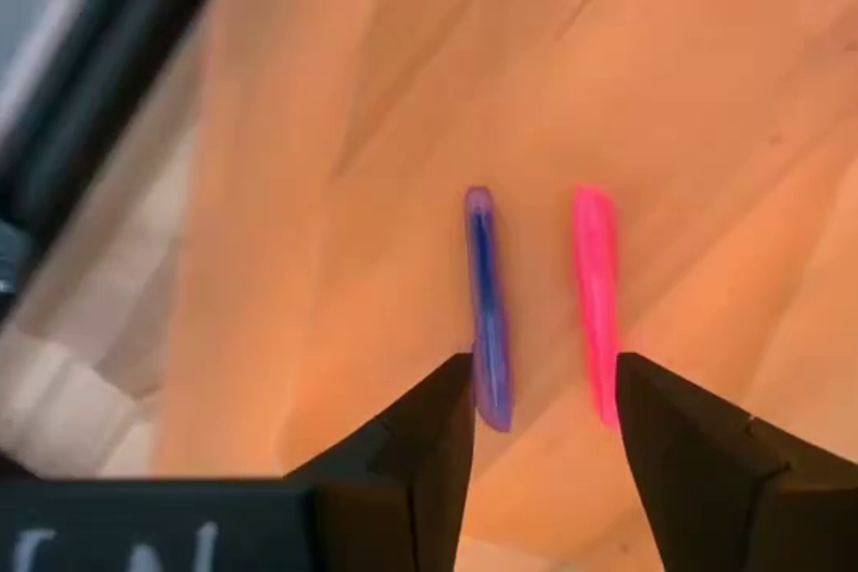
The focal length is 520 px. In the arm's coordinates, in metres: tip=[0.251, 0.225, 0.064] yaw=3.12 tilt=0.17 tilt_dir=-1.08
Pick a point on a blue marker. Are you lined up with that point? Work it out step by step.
Blue marker: at (493, 391)
Going straight down, the gripper lands at: (550, 301)
Error right in the image ≈ -0.020 m
Error up in the image ≈ -0.032 m
Image right, in the arm's axes = (cos(yaw), sin(yaw)) = (cos(3.12), sin(3.12)) = (-1.000, 0.022)
Image up, in the arm's axes = (-sin(yaw), cos(yaw)) = (-0.022, -1.000)
Move = error right × image right + error up × image up = -0.020 × (-1.000, 0.022) + (-0.032) × (-0.022, -1.000) = (0.021, 0.032) m
Target = tip + move = (0.251, 0.225) + (0.021, 0.032) = (0.272, 0.257) m
Length of the move = √(0.021² + 0.032²) = 0.038 m
Lined up (within 0.02 m)? 0.038 ≥ 0.02, so no
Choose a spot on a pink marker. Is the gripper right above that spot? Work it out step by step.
Pink marker: at (591, 205)
Going straight down, the gripper lands at: (550, 301)
Error right in the image ≈ 0.013 m
Error up in the image ≈ 0.034 m
Image right, in the arm's axes = (cos(yaw), sin(yaw)) = (cos(3.12), sin(3.12)) = (-1.000, 0.022)
Image up, in the arm's axes = (-sin(yaw), cos(yaw)) = (-0.022, -1.000)
Move = error right × image right + error up × image up = 0.013 × (-1.000, 0.022) + 0.034 × (-0.022, -1.000) = (-0.014, -0.034) m
Target = tip + move = (0.251, 0.225) + (-0.014, -0.034) = (0.237, 0.191) m
Length of the move = √((-0.014)² + (-0.034)²) = 0.037 m
Lined up (within 0.02 m)? 0.037 ≥ 0.02, so no
